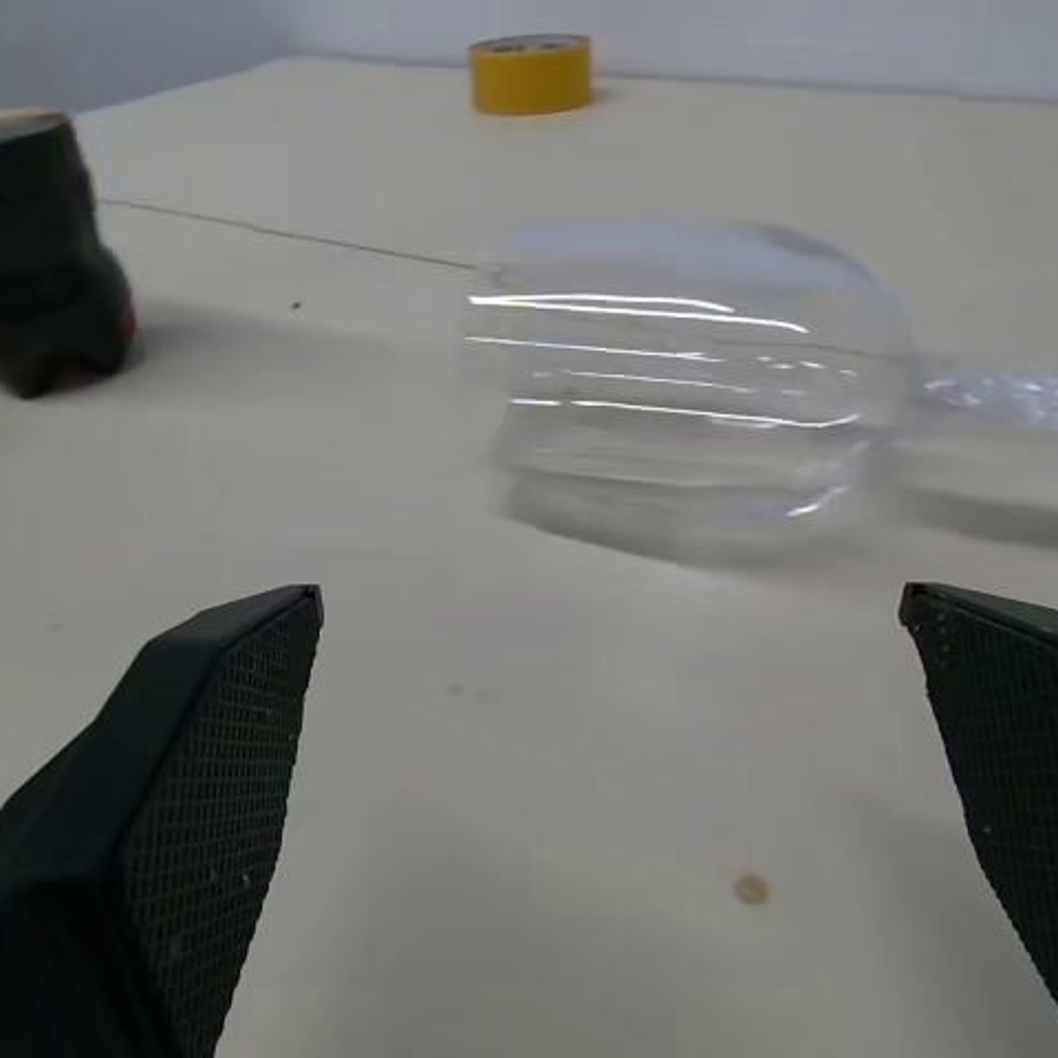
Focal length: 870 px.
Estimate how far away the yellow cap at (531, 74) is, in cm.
57.8
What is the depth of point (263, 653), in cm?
8.4
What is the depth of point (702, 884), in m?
0.13
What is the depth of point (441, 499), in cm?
22.5
